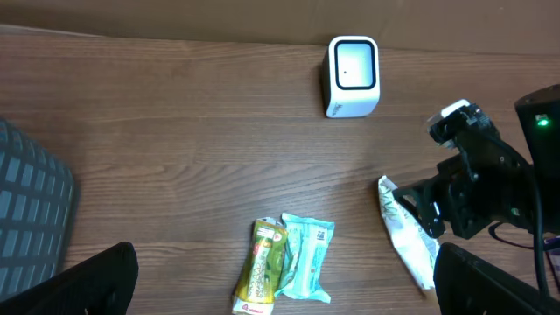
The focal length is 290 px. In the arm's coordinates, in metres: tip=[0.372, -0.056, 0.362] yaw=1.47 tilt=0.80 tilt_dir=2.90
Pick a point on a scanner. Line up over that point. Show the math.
Scanner: pixel (352, 76)
Spot straight below the gripper: (247, 257)
Gap right in the picture ≈ 0.163 m
Gap up in the picture ≈ 0.292 m
Picture right, in the arm's axes = (cos(yaw), sin(yaw)) = (cos(1.47), sin(1.47)) = (0.101, 0.995)
Picture up, in the arm's axes = (-sin(yaw), cos(yaw)) = (-0.995, 0.101)
Move = gap right × picture right + gap up × picture up = 0.163 × (0.101, 0.995) + 0.292 × (-0.995, 0.101) = (-0.274, 0.192) m
Goal = tip + move = (0.372, -0.056) + (-0.274, 0.192) = (0.098, 0.136) m
Length of the move = √((-0.274)² + 0.192²) = 0.335 m
Lined up already (within 0.02 m)? 0.335 ≥ 0.02, so no
